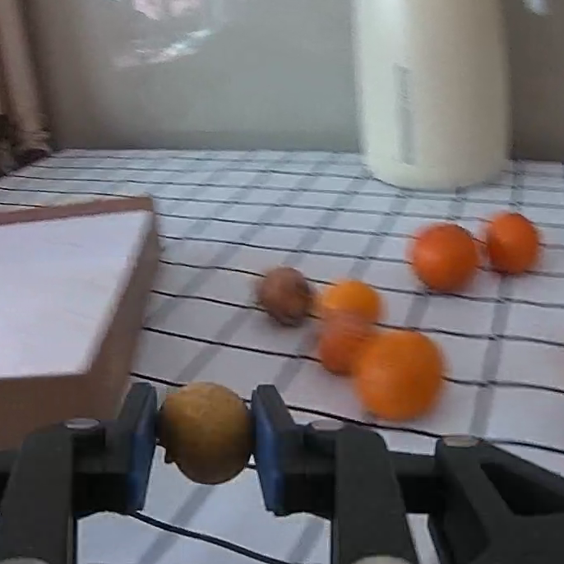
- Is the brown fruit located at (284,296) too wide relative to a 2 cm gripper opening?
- yes
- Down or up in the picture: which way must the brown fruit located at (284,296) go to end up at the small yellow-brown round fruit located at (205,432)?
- down
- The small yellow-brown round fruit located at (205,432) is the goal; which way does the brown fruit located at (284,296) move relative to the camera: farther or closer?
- closer
